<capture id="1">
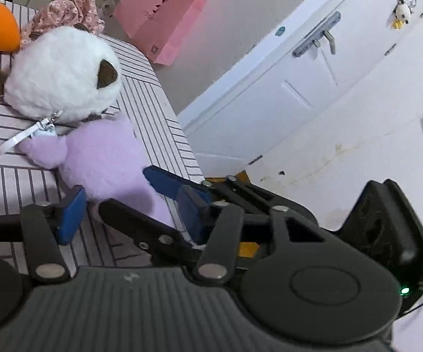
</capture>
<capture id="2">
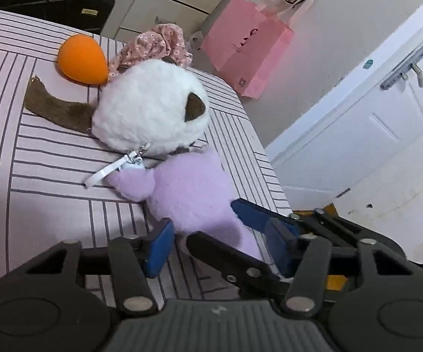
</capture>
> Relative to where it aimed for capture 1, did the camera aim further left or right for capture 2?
Left.
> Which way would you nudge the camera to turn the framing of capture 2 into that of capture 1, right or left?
Right.
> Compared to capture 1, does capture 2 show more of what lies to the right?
No.
